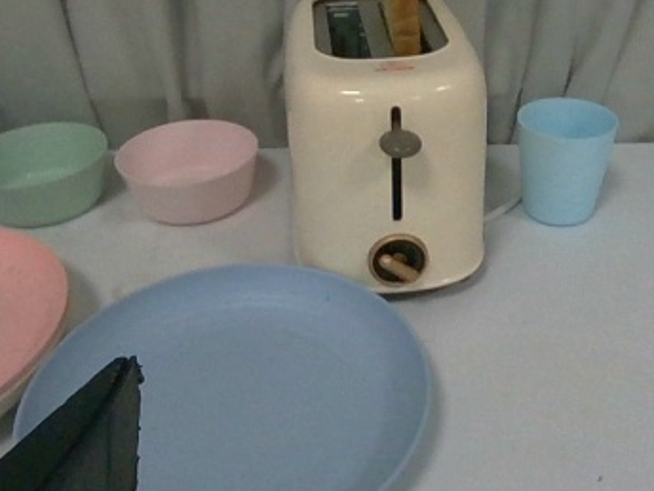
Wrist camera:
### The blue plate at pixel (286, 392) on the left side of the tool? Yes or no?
Yes

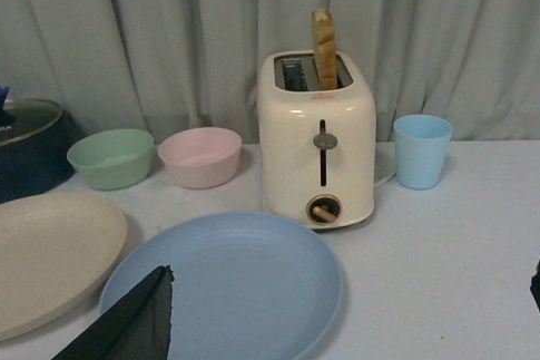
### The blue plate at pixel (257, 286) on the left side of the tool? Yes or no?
Yes

